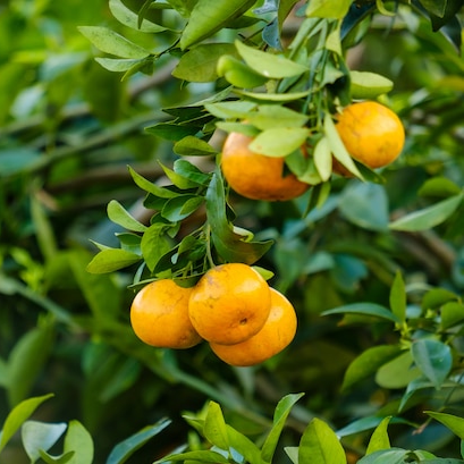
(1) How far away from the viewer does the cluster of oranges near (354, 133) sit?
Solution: 85.3 cm.
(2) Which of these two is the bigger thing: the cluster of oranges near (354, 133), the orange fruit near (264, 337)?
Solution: The cluster of oranges.
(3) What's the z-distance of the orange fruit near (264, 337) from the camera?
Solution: 89.4 cm.
